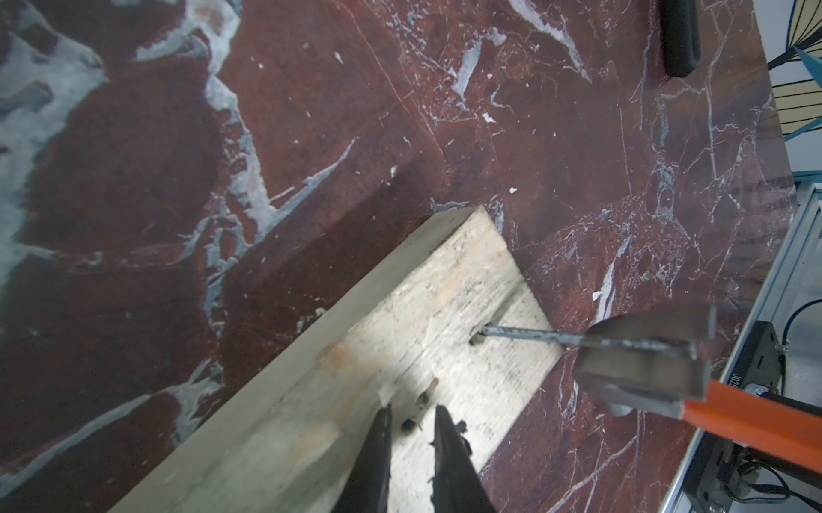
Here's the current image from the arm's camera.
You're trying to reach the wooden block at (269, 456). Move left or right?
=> Left.
